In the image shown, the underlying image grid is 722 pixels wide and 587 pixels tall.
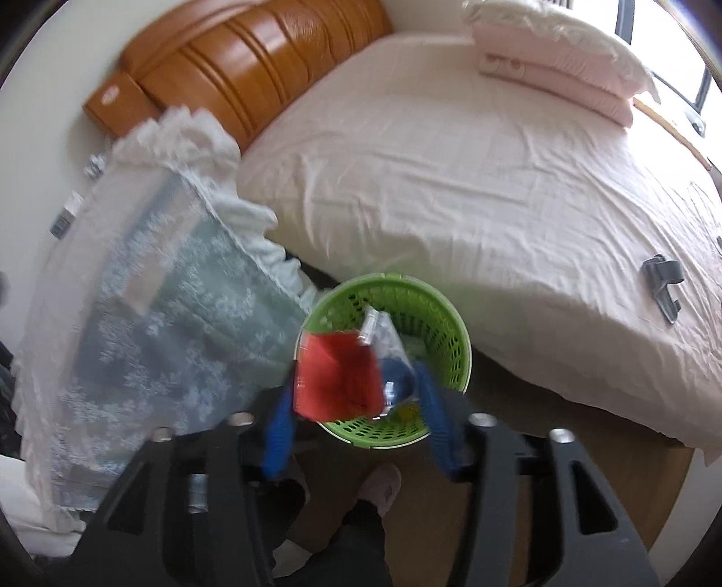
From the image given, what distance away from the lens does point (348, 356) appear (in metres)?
0.12

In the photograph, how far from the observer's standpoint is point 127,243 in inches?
8.95

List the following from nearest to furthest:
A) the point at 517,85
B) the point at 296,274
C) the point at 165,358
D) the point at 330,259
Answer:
the point at 165,358 < the point at 296,274 < the point at 330,259 < the point at 517,85

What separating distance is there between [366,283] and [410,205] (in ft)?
0.63

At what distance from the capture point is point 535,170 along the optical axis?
1.652ft

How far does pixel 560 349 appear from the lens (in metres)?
0.42

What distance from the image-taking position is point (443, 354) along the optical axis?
51.7cm

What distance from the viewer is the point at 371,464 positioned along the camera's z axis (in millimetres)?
819

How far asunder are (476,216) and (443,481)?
0.81 metres

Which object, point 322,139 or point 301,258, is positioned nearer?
point 301,258

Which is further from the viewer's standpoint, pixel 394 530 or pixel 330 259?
pixel 394 530

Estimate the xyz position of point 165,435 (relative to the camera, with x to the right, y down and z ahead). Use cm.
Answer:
(-6.2, 4.4, 6.5)

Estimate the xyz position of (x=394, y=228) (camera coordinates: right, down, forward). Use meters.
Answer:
(0.063, -0.127, 0.504)

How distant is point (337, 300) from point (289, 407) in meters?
0.37

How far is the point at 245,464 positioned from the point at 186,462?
0.02 meters

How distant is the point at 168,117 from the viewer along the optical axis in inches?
10.52

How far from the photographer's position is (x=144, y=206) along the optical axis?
0.779 ft

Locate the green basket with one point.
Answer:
[445,336]
